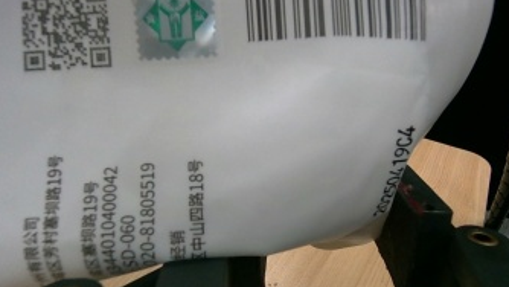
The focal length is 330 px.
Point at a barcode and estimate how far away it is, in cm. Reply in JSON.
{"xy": [296, 9], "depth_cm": 5.9}
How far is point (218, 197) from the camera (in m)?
0.061
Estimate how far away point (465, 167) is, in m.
0.331
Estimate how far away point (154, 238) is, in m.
0.061
